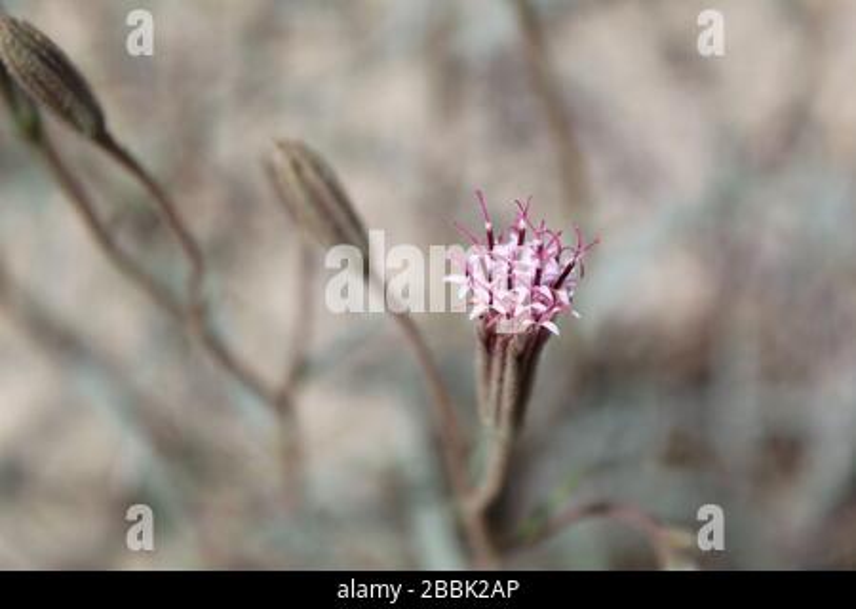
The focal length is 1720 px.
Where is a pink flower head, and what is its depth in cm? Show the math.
Location: (520, 275)
Opposite edges: (447, 280), (583, 267)
Apparent span = √((583 − 447)² + (280 − 267)²) = 137 px
Physical span ≈ 1.2 cm
Depth = focal length × physical span ÷ apparent span = 1720 × 1.2 ÷ 137 = 15.1 cm
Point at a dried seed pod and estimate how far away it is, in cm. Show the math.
Location: (316, 196)
Opposite edges: (276, 143), (366, 261)
Apparent span = √((366 − 276)² + (261 − 143)²) = 148 px
Physical span ≈ 1.4 cm
Depth = focal length × physical span ÷ apparent span = 1720 × 1.4 ÷ 148 = 16.3 cm
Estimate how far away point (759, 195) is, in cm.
23.0
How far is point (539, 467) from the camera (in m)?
0.22
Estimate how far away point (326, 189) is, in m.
0.16
